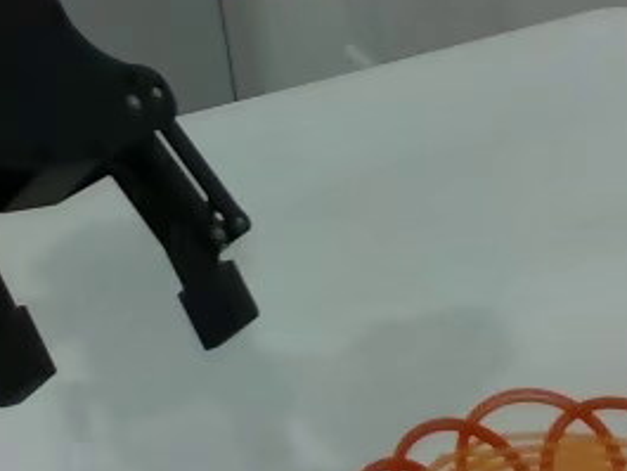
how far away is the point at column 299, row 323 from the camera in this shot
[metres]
0.595 metres.
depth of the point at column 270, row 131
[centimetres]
77.6 centimetres.
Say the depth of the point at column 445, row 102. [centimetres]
78.7 centimetres.
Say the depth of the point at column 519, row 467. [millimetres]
433 millimetres.
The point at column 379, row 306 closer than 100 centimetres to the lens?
Yes.
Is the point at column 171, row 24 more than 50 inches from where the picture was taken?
Yes.
